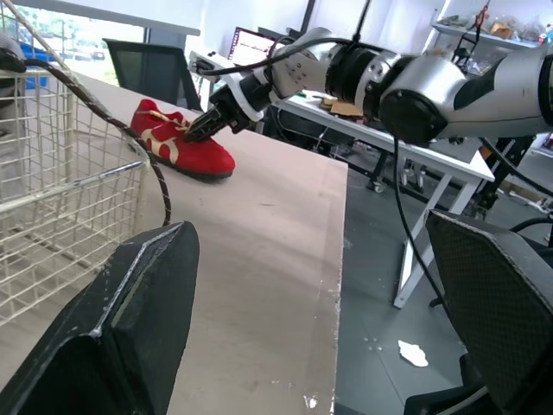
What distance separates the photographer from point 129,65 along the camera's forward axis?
0.985 metres

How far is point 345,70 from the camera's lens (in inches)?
13.48

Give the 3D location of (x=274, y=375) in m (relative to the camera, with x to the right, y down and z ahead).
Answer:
(-0.003, 0.115, 0.231)

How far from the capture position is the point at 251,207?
434 mm

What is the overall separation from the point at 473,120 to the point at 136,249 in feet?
0.987

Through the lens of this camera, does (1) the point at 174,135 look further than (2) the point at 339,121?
No

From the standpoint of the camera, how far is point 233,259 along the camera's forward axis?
0.335m

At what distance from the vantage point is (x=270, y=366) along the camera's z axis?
0.237m

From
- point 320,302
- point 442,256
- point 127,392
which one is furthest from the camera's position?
point 320,302

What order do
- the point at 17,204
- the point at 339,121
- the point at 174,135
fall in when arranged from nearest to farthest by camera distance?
the point at 17,204 → the point at 174,135 → the point at 339,121

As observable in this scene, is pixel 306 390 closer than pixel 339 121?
Yes

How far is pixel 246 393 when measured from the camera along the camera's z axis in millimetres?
214

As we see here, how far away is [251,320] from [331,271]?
12.3 cm

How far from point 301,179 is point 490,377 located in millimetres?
509

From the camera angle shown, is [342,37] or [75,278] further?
[342,37]

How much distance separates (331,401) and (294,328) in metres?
0.063

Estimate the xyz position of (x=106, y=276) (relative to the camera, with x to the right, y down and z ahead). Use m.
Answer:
(-0.033, 0.013, 0.064)

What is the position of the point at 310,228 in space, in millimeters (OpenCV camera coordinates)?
(40, 27, 432)

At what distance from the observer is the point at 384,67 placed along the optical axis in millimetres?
323

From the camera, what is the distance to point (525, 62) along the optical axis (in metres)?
0.254

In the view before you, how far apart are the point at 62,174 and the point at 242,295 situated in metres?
0.237

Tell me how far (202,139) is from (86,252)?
240 millimetres

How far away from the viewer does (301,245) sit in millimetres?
392
